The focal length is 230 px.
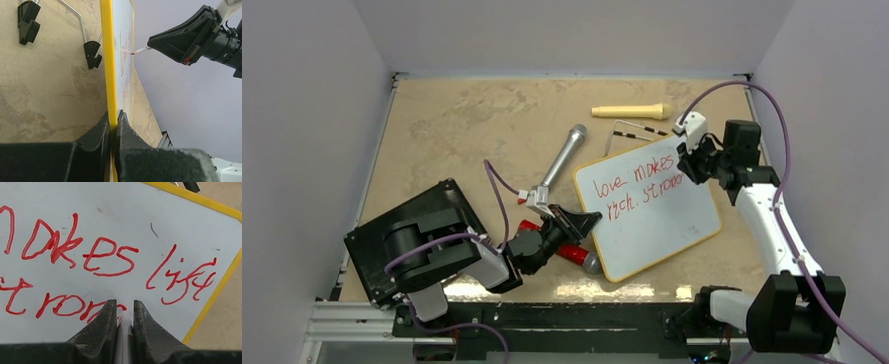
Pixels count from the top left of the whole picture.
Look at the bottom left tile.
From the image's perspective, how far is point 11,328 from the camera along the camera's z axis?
192 mm

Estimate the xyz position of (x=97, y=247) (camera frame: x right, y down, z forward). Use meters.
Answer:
(-0.016, -0.018, 0.167)

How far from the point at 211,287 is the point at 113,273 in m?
0.09

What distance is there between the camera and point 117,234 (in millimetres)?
164

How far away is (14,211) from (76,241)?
1.68 inches

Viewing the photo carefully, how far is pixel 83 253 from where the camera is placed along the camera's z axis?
0.17 metres

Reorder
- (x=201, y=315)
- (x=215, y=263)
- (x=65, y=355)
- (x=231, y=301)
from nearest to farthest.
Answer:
1. (x=65, y=355)
2. (x=215, y=263)
3. (x=201, y=315)
4. (x=231, y=301)

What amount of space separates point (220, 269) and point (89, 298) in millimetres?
112

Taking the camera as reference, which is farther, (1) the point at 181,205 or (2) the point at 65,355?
(1) the point at 181,205

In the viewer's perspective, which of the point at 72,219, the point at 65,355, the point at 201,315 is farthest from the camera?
the point at 201,315

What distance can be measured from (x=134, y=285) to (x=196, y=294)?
5.8cm

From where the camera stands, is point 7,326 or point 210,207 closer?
point 210,207

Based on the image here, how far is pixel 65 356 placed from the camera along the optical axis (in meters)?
0.03

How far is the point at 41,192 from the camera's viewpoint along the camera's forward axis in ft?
0.47

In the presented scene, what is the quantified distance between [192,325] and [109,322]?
14.0 cm

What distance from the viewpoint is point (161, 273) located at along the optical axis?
185 millimetres

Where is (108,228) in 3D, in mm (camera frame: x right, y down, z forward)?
(-9, -31, 161)

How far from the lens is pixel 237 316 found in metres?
0.32

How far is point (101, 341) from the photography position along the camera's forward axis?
0.08 metres

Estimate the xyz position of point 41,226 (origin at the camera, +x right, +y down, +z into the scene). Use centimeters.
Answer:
(-5.3, -3.1, 15.5)

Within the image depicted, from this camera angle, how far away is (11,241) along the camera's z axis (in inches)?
6.19

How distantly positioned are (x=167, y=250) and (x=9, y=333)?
5.78 inches

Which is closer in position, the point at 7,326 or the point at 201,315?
the point at 7,326
